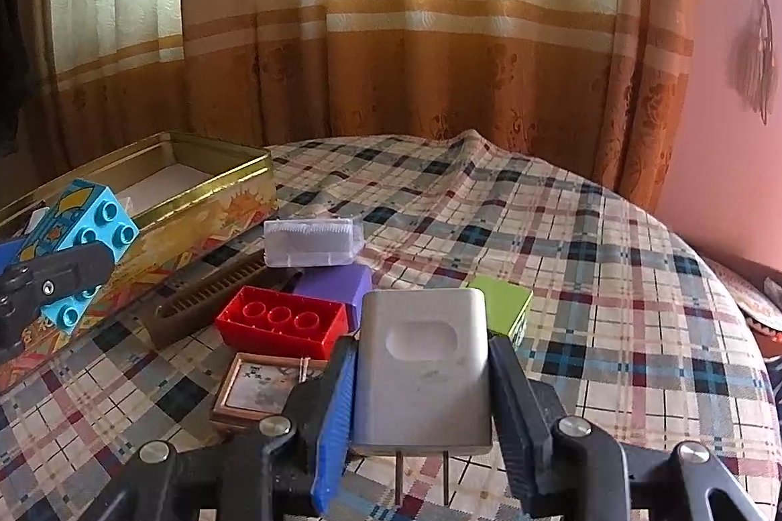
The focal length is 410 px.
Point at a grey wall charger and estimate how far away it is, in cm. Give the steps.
Position in the image: (424, 370)
Endpoints: (357, 374), (487, 371)
Span in pixels = √((487 − 357)² + (374 − 371)²) = 130 px
True span ≈ 3.4 cm
Depth = focal length × true span / span in pixels = 410 × 3.4 / 130 = 10.7 cm
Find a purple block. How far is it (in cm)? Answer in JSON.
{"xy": [336, 286], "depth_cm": 22.2}
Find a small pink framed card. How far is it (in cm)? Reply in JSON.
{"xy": [255, 390], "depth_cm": 16.0}
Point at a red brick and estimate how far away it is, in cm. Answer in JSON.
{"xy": [280, 320], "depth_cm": 20.2}
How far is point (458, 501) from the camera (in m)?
0.132
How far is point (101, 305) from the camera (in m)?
0.198
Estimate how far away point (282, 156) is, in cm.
44.5
